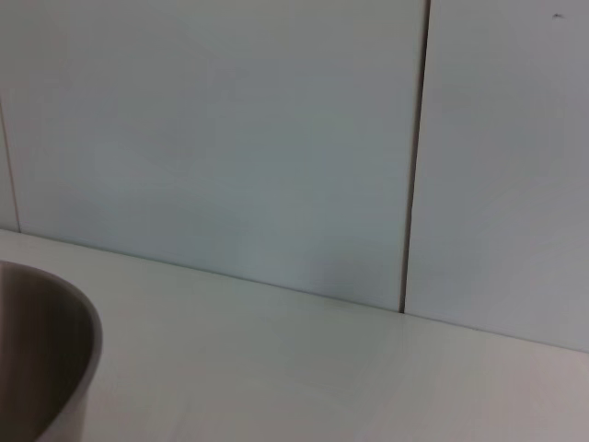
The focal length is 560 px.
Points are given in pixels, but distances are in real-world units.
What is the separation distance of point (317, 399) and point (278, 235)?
0.158 metres

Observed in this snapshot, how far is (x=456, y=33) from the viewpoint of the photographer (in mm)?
346

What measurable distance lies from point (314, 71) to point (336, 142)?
5.2cm

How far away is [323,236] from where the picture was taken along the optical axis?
1.411ft

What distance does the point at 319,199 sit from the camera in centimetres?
42.1

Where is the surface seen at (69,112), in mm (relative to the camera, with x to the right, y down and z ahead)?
(-204, -96, 496)

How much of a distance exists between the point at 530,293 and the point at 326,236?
14.9cm

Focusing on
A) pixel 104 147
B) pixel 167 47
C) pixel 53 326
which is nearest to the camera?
pixel 53 326

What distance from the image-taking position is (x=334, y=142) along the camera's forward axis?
402 mm

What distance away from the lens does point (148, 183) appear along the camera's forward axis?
0.485 m

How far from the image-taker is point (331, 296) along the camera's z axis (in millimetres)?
444

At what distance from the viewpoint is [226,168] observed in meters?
0.447

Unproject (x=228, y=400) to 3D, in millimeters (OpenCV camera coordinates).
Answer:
(-41, 102, 320)

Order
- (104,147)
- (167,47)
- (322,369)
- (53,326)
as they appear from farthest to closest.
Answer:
(104,147)
(167,47)
(322,369)
(53,326)

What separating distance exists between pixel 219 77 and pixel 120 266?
0.637 ft

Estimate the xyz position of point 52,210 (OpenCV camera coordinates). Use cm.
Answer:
(-24.0, -1.1, 54.4)

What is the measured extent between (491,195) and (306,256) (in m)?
0.149

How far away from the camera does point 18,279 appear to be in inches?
10.44

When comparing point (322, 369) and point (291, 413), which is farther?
point (322, 369)

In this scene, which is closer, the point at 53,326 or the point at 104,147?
the point at 53,326

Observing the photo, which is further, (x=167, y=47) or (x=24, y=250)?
(x=24, y=250)

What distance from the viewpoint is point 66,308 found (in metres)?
0.245

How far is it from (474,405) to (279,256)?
19.3 cm
